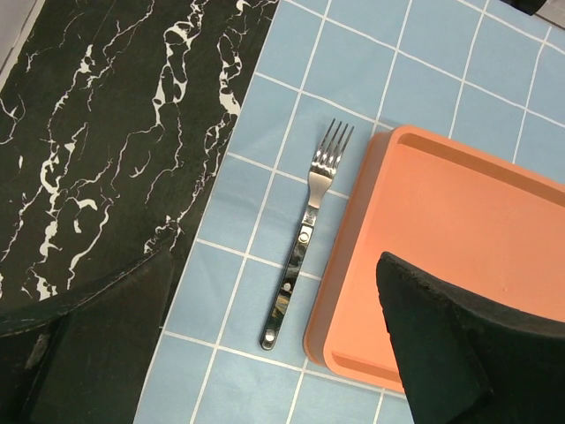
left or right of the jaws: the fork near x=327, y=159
My answer: right.
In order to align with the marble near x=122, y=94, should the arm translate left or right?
Left, judging by the image.
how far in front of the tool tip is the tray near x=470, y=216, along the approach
Approx. 135 mm.
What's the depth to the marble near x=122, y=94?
The marble near x=122, y=94 sits about 299 mm away.
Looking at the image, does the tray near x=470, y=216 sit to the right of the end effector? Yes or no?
Yes.
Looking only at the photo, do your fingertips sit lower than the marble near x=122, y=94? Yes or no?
Yes.
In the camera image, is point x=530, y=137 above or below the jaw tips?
In the camera image, point x=530, y=137 is above the jaw tips.
